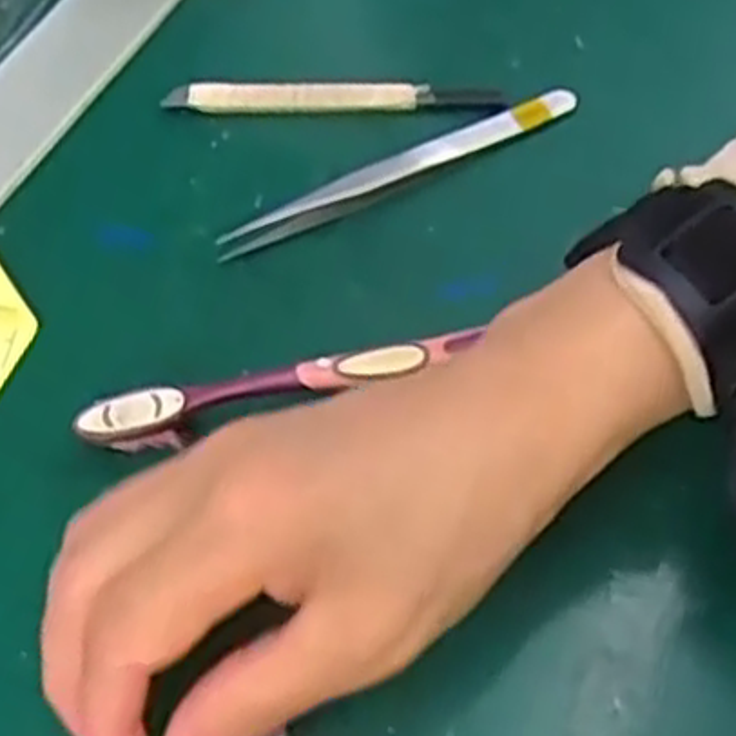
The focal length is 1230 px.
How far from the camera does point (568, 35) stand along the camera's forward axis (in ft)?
1.413

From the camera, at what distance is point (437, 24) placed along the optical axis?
0.436m

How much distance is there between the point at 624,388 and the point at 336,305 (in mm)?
124

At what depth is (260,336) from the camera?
0.377 m

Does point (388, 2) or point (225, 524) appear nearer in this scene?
point (225, 524)

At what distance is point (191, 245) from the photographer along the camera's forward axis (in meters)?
0.390

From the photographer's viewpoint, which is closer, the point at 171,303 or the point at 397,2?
the point at 171,303

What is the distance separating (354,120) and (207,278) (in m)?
0.076

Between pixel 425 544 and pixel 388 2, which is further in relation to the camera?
pixel 388 2

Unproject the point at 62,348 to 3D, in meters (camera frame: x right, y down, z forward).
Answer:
(-0.092, -0.006, 0.374)

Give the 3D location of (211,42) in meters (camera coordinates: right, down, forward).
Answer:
(-0.057, -0.118, 0.442)

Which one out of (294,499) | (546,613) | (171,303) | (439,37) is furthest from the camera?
(439,37)

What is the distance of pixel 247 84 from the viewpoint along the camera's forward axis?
0.425m

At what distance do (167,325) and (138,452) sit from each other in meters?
0.046

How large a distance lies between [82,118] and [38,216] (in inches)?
1.86

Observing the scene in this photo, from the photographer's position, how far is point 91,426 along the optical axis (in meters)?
0.342

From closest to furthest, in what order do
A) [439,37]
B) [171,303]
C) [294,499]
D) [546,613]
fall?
[294,499] → [546,613] → [171,303] → [439,37]

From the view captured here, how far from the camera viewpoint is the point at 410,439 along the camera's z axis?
27.2cm

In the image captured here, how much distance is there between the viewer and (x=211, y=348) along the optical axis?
14.75 inches

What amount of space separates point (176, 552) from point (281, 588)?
24mm

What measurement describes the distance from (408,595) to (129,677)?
6.1 cm

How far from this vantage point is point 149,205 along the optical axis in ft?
1.309

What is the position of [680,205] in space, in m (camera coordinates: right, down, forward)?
(0.076, -0.040, 0.297)
